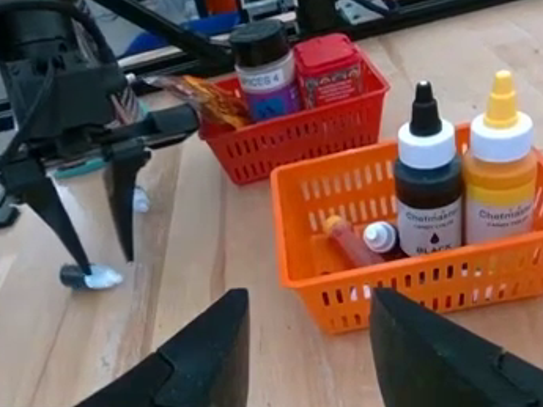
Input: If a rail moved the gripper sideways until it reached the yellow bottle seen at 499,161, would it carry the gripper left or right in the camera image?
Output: right
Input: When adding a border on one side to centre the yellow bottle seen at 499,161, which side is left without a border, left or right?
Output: left
